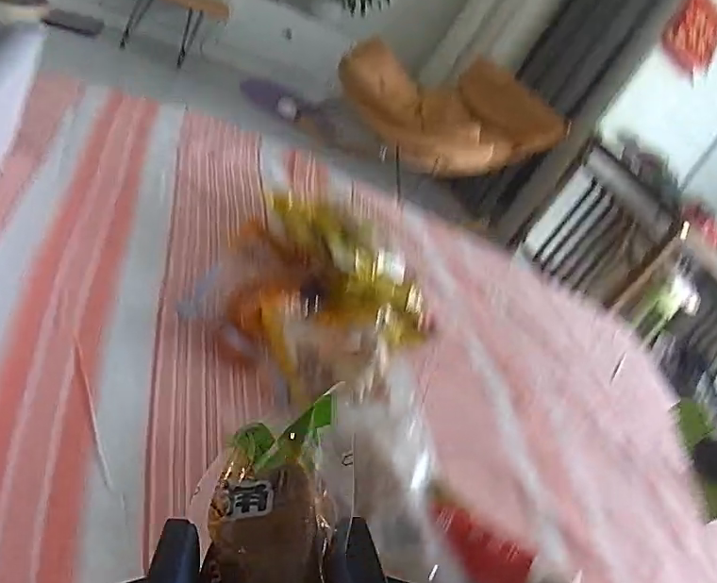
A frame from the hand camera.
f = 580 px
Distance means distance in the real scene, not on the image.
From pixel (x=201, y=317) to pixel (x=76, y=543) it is 17.3cm.
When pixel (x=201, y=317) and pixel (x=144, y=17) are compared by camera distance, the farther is pixel (x=144, y=17).
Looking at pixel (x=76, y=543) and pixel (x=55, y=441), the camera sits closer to pixel (x=76, y=543).
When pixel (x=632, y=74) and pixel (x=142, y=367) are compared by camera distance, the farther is pixel (x=632, y=74).
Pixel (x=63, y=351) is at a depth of 26.3cm.
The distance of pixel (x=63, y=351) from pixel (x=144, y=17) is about 255.4cm.
